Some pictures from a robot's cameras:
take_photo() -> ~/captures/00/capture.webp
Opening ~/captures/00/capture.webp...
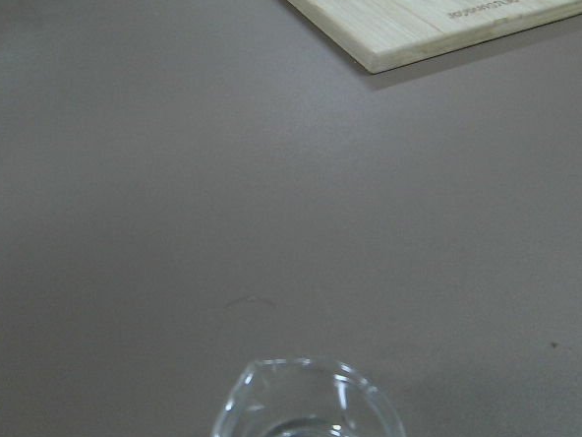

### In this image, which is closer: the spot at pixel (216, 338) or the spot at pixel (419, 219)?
spot at pixel (216, 338)

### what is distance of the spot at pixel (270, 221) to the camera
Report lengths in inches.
9.9

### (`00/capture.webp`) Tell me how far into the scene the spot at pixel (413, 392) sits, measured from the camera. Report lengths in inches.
7.3

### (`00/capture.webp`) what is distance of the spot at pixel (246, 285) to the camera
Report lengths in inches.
8.8

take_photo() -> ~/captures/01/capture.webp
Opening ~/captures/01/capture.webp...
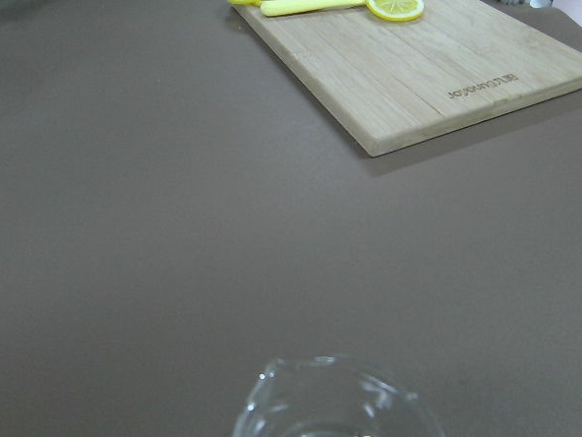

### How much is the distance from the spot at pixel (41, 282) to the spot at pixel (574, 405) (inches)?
11.8

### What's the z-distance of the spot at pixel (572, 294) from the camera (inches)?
10.3

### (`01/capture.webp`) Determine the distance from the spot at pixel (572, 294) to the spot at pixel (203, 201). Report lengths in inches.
9.4

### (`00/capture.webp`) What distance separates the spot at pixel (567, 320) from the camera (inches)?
8.1

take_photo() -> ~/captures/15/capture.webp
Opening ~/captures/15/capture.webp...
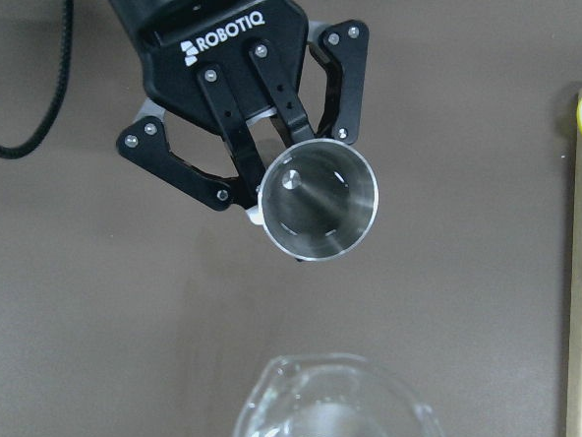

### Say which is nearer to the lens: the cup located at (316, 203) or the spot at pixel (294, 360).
cup located at (316, 203)

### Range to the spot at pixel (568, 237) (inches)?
16.2

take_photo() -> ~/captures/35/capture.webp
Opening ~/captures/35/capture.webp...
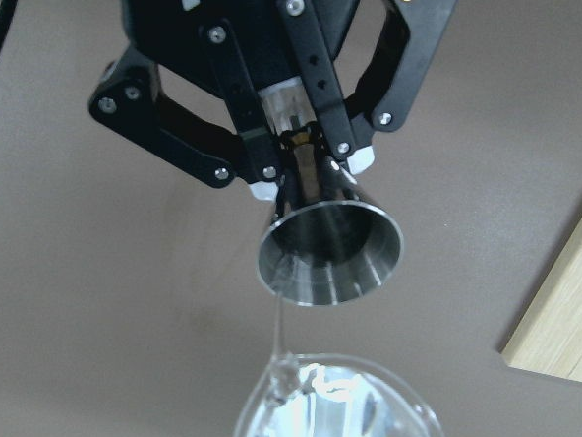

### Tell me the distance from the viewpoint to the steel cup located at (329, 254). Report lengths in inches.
6.5

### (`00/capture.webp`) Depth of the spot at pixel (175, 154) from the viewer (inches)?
11.5

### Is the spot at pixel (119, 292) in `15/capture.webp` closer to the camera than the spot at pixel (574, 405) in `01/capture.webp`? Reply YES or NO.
NO

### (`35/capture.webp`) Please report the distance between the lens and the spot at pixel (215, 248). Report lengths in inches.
15.7

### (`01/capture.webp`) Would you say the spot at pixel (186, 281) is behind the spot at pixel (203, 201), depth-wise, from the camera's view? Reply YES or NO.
NO

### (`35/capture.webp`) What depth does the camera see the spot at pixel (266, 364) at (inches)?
17.9

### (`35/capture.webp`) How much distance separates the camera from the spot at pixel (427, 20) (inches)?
5.9

